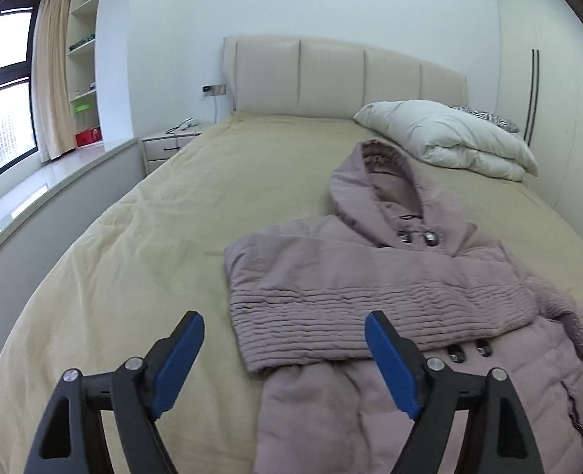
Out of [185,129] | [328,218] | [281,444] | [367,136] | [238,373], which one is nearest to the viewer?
[281,444]

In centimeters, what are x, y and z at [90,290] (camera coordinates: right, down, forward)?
(-27.0, 7.1, 25.0)

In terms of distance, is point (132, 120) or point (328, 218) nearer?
point (328, 218)

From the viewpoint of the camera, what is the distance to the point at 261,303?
0.228 m

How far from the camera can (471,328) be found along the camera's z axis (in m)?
0.200

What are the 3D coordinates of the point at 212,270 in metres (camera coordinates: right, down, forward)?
(-0.102, 0.042, 0.306)

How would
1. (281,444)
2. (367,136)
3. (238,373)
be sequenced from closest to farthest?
1. (281,444)
2. (238,373)
3. (367,136)

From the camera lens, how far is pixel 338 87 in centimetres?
143.3

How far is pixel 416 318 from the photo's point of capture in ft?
0.687

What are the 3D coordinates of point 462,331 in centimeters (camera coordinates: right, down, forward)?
(17.6, 9.5, 19.7)

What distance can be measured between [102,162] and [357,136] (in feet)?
4.667

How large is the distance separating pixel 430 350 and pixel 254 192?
428 mm

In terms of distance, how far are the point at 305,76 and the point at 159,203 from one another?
142.0cm

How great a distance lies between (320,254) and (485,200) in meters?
0.676

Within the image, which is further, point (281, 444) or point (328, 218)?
point (328, 218)

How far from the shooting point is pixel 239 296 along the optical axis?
23.8cm

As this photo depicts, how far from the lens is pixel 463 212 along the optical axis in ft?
1.238

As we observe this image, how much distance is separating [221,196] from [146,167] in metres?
1.431

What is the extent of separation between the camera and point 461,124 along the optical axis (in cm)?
79.7

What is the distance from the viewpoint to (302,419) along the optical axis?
0.461 feet

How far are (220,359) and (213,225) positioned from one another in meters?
0.243

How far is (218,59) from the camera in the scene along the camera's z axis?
155.0cm

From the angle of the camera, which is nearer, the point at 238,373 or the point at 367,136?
the point at 238,373
